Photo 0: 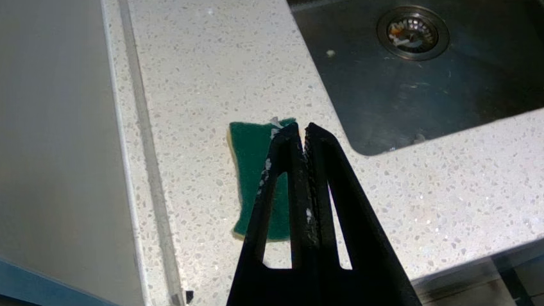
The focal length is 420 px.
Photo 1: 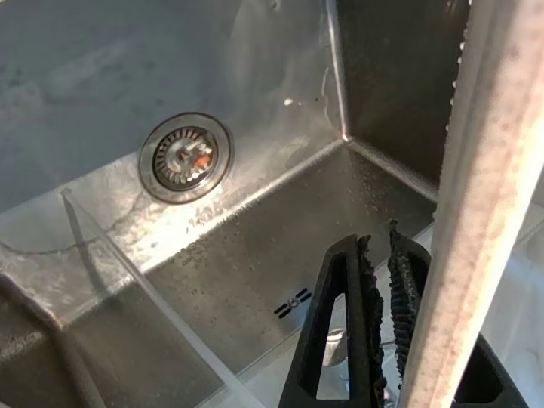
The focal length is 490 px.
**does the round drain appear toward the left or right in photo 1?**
Left.

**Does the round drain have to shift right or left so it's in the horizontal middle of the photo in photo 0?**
Left.

